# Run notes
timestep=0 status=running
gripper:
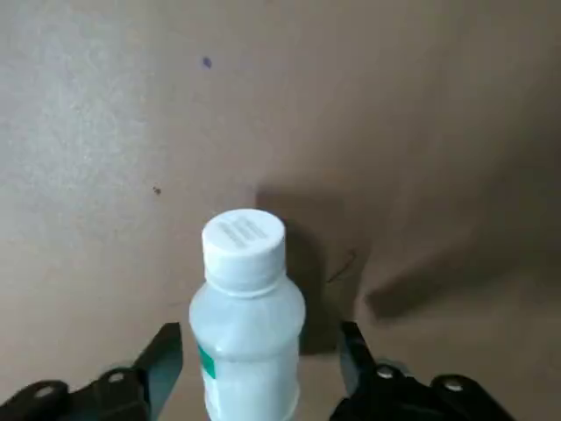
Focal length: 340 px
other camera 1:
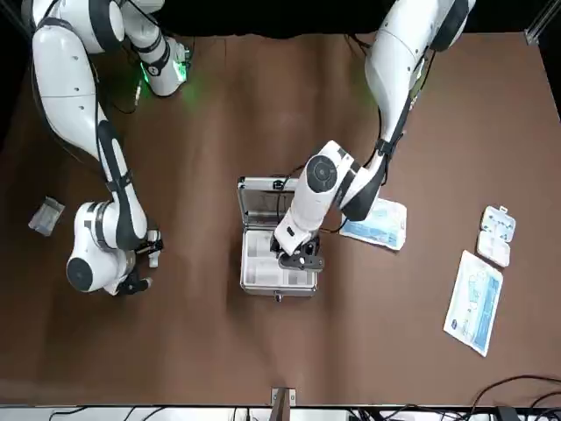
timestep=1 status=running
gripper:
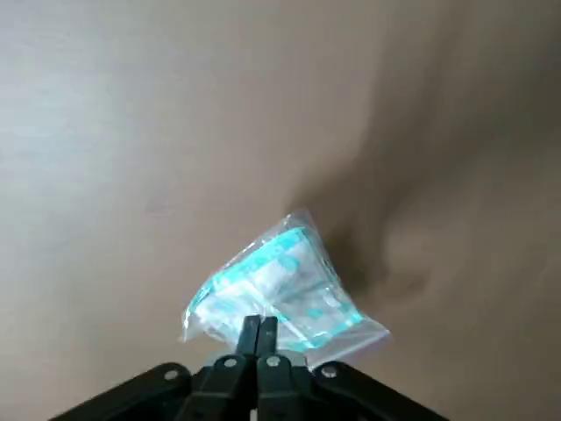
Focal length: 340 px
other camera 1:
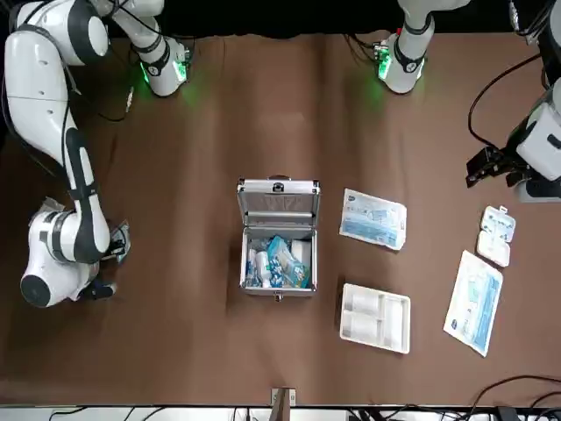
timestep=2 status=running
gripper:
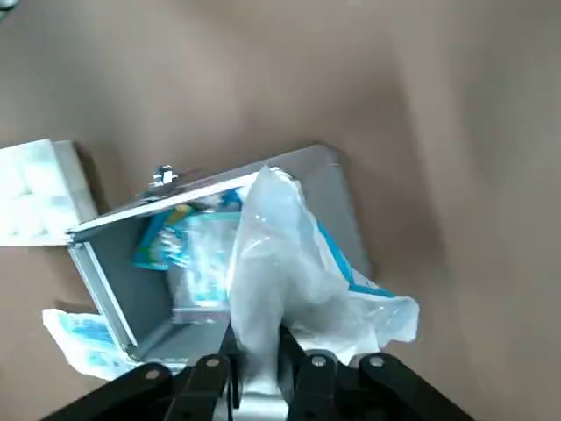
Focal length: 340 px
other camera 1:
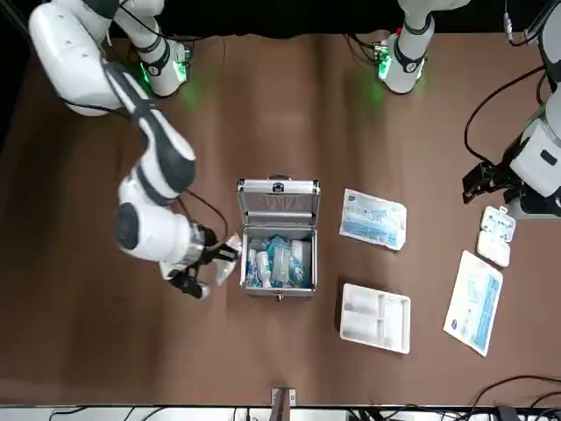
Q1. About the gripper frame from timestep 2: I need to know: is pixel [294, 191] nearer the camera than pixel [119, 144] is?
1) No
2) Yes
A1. 2

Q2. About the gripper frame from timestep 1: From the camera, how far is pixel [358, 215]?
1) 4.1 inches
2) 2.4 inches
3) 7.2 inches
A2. 3

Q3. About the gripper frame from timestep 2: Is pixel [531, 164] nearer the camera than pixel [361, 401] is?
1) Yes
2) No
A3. 2

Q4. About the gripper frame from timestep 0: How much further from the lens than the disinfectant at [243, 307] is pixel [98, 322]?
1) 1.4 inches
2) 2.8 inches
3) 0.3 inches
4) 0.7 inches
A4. 2

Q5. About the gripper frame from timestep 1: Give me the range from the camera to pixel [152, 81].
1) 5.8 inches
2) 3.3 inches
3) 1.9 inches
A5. 1

